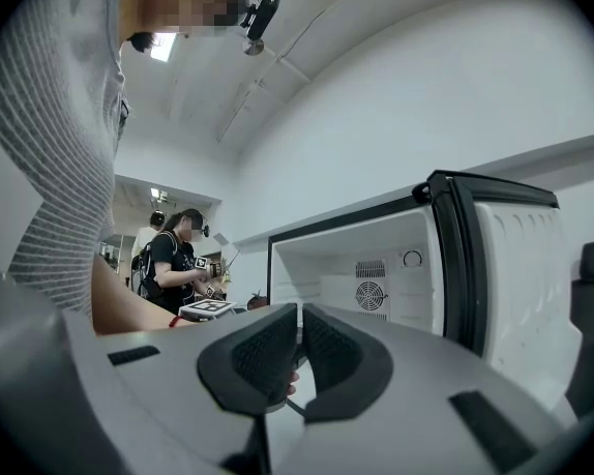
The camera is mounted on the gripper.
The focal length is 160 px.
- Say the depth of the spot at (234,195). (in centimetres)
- 226.7 cm.
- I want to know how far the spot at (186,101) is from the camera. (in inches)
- 58.4 in.
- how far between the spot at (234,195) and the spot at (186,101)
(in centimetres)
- 157.2 cm.
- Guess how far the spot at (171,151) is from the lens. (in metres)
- 1.665 m.
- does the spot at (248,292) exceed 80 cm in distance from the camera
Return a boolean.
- True
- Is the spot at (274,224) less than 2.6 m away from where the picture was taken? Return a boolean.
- True
